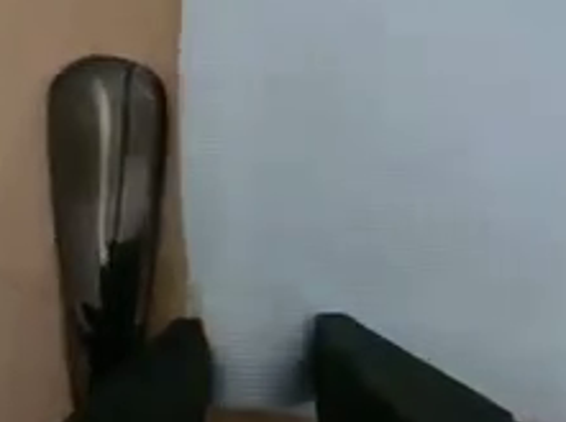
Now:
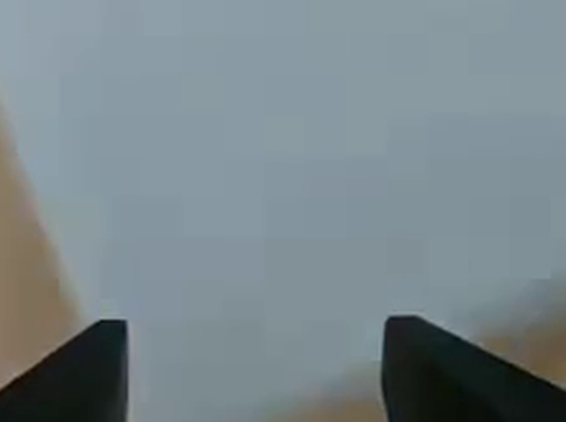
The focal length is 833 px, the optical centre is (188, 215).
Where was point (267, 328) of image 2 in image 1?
out of view
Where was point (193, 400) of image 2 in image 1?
out of view
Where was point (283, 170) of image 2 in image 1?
out of view
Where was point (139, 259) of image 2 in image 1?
out of view
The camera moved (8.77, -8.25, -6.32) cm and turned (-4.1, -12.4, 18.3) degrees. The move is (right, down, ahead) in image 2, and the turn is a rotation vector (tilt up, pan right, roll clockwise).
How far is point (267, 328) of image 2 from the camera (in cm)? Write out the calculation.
Match in image 1: out of view, so can't triangulate
Estimated depth ≈ 16.1 cm
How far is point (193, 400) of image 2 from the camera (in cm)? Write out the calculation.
Match in image 1: out of view, so can't triangulate
Estimated depth ≈ 16.3 cm
